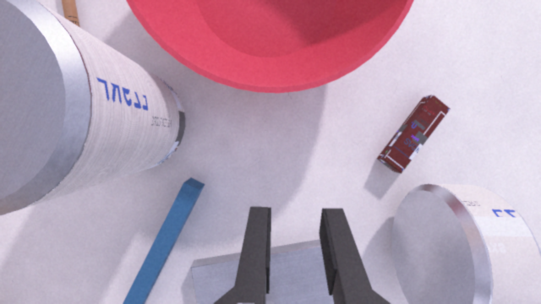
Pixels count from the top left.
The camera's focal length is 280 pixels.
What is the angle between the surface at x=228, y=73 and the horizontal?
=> 64°.
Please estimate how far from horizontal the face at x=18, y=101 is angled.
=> 0°.
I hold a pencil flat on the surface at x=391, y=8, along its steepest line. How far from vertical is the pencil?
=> 21°.
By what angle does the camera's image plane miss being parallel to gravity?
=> 85°.
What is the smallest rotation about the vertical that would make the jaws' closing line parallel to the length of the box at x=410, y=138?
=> 54°.
